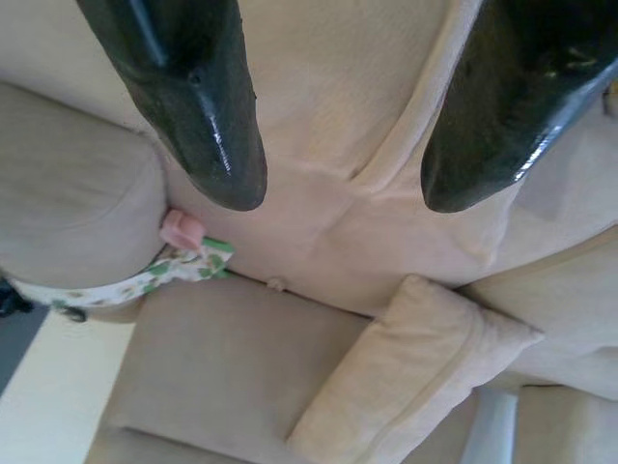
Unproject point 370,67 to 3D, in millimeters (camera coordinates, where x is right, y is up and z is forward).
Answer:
(35, 102, 231)

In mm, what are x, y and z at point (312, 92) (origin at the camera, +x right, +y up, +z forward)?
(1, 88, 233)

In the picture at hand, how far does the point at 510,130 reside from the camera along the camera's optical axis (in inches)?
2.52

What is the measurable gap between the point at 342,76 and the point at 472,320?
0.57 metres

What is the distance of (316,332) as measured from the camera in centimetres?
95.1

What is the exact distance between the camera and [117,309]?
0.90m

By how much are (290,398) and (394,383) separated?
0.966 feet

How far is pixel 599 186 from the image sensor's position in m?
0.43

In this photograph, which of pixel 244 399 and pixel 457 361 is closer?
pixel 457 361

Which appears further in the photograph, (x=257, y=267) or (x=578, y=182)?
(x=257, y=267)

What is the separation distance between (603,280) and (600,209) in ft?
0.54

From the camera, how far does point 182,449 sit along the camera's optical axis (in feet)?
2.94

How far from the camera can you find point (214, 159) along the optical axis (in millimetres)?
69

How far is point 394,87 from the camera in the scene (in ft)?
0.77

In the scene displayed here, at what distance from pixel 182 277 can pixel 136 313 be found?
0.20 meters

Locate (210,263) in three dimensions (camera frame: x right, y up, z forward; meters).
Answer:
(-0.213, -0.052, 0.837)

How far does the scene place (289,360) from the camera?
933 millimetres

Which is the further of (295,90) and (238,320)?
(238,320)

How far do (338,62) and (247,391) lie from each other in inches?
33.19

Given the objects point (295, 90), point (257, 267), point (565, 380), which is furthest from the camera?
point (565, 380)

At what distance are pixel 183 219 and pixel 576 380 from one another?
1.05m

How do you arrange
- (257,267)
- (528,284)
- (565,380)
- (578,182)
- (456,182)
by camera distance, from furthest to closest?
(565,380) → (257,267) → (528,284) → (578,182) → (456,182)

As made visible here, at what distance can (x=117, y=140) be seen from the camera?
1.686ft
